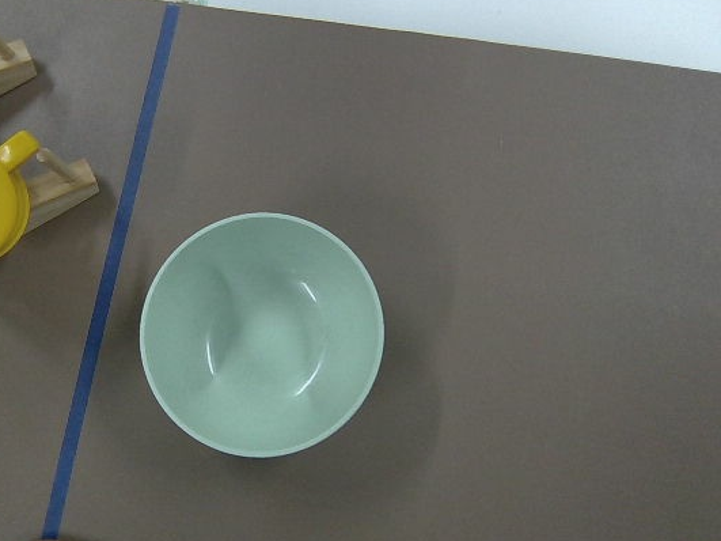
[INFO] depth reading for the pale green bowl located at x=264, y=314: 39 cm.
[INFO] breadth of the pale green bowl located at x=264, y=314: 13 cm.
